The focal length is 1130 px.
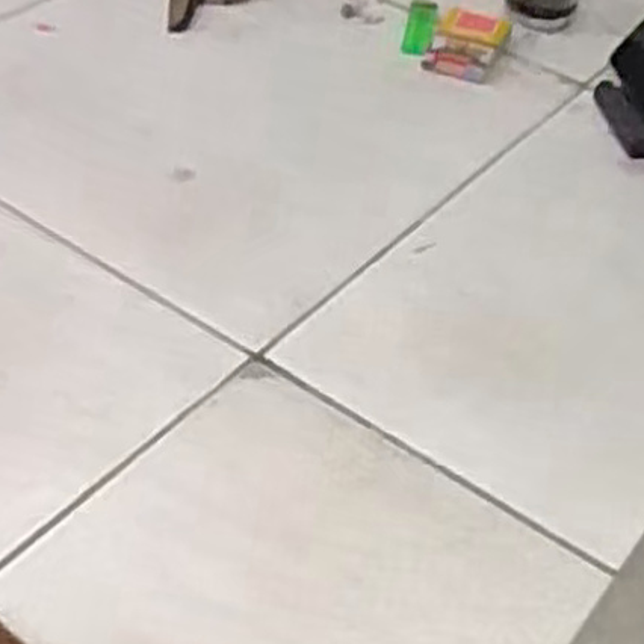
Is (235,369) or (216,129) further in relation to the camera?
(216,129)

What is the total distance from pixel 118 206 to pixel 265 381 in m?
0.185

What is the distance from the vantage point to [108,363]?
658 millimetres

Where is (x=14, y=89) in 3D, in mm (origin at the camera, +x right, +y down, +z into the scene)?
(-223, -170, 846)

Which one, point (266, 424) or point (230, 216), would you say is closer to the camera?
point (266, 424)

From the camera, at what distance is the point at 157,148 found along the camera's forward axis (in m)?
0.808

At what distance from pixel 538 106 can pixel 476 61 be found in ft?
0.225

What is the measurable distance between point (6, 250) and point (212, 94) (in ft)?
0.711

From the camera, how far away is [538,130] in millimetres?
822

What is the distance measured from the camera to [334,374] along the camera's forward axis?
25.78 inches

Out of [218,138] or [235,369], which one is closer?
[235,369]

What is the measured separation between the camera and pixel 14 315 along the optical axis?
684 millimetres

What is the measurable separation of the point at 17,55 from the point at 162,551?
18.34 inches

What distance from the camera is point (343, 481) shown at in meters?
0.602

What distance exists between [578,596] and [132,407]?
26.1 centimetres

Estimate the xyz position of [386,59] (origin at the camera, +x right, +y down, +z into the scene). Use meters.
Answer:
(0.052, -0.213, 0.909)

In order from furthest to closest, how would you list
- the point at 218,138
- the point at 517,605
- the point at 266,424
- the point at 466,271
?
1. the point at 218,138
2. the point at 466,271
3. the point at 266,424
4. the point at 517,605

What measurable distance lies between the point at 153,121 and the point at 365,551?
0.394m

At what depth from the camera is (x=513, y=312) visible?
0.693 meters

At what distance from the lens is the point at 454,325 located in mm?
685

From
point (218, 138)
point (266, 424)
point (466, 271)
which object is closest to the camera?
point (266, 424)

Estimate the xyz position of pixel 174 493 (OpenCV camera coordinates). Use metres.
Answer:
(-0.075, 0.088, 0.595)

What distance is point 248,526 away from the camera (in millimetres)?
581
